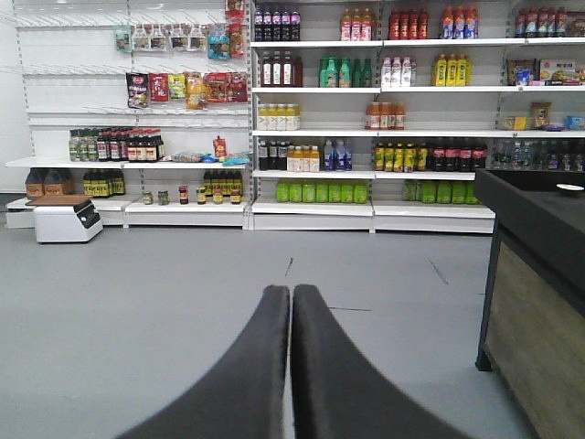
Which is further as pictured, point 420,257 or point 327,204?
point 327,204

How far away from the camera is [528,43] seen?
2849 millimetres

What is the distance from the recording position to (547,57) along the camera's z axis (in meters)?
3.09

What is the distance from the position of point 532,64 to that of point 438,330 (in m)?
2.13

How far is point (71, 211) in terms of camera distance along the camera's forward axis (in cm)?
291.6

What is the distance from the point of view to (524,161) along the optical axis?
3.08 meters

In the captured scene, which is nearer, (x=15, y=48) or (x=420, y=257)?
(x=420, y=257)

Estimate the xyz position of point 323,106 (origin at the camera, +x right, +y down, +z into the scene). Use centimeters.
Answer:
(24.7, -73.0, 334.1)

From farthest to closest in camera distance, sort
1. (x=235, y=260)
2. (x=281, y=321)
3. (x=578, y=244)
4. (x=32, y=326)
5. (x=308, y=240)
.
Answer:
1. (x=308, y=240)
2. (x=235, y=260)
3. (x=32, y=326)
4. (x=578, y=244)
5. (x=281, y=321)

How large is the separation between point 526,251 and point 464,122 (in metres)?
2.19

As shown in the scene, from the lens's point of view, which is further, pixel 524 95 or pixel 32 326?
pixel 524 95

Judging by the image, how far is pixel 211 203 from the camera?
334.7 cm

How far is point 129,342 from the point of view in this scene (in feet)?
5.96

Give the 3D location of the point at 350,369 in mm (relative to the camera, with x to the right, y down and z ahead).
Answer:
(11, 28, 79)

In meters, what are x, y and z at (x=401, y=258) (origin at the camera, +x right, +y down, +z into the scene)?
(0.667, 0.316, 2.698)

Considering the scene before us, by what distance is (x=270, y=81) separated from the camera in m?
3.06

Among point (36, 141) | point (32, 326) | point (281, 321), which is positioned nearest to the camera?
point (281, 321)

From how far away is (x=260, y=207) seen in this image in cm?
328.1

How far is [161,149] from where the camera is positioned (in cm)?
338.1

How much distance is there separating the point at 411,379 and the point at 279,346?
167.4cm

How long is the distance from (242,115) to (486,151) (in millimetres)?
1753

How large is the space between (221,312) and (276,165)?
4.799ft

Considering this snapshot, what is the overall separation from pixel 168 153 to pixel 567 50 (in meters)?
2.92
